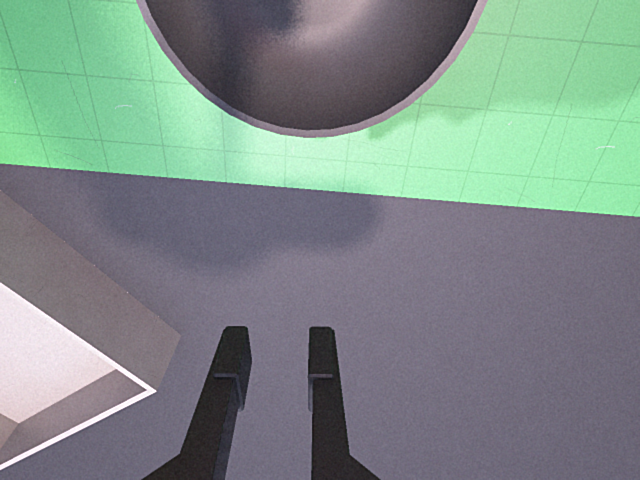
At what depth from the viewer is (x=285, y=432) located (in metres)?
0.33

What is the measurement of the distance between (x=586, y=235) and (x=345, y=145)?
0.14 meters

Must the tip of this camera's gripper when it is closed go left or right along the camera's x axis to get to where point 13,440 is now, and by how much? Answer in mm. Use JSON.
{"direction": "left", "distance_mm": 226}

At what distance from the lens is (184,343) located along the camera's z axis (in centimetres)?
27.1

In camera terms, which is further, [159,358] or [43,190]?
[159,358]

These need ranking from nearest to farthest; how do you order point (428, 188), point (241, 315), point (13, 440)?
point (428, 188), point (241, 315), point (13, 440)

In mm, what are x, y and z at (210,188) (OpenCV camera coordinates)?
(-57, -27, 205)

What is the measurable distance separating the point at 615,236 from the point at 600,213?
0.02 m

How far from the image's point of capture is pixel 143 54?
171 millimetres

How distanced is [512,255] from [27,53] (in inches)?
10.03

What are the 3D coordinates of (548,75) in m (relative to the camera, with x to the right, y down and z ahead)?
(0.097, -0.070, 0.169)

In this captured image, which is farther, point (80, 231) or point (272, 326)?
point (272, 326)

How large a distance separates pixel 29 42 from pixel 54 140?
43 mm

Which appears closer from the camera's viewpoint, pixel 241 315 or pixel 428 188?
pixel 428 188

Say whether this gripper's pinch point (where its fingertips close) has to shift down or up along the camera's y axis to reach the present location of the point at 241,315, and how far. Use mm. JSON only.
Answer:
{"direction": "down", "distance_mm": 21}

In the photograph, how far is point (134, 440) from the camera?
1.121ft

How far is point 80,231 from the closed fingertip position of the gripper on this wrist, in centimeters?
17.5

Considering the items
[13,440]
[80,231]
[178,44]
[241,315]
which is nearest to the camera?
[178,44]

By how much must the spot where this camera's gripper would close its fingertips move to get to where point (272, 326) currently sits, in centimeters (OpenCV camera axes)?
(-2.0, 2.9, 15.4)

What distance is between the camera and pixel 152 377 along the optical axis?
9.17 inches

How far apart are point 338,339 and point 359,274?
0.06m

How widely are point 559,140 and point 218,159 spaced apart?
0.16m

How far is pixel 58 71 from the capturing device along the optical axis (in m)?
0.18

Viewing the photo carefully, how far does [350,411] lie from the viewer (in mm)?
307

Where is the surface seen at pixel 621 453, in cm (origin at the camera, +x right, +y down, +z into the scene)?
(24.5, 17.4, 32.4)

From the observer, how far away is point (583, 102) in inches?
6.87

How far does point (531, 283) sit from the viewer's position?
0.23 meters
